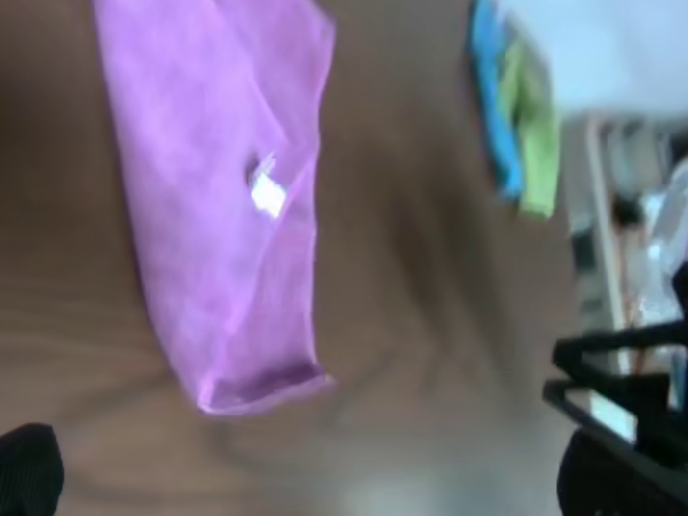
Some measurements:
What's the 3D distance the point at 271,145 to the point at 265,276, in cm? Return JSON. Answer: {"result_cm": 8.9}
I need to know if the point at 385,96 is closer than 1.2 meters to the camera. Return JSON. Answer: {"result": true}
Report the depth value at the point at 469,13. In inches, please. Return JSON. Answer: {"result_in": 28.0}
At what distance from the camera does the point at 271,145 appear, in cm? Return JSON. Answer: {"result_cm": 34.4}
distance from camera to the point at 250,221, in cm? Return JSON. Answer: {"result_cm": 31.5}
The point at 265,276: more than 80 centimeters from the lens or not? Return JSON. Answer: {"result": false}
